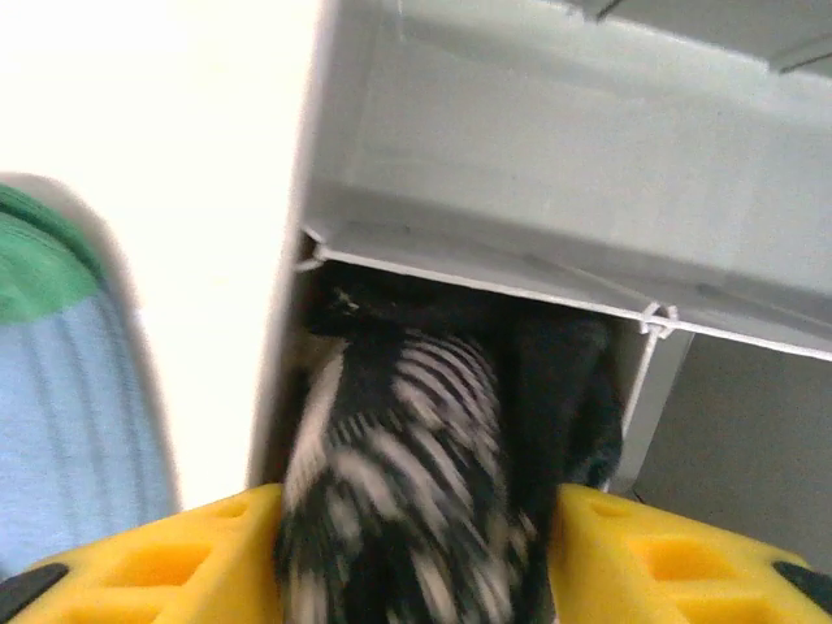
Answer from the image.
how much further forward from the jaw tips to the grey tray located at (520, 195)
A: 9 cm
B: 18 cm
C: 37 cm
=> A
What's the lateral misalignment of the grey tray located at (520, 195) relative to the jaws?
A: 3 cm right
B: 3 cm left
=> A
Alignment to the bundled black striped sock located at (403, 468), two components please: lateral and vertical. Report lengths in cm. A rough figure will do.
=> 0 cm left; 2 cm up.
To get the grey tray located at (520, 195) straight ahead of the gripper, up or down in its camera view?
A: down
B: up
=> B
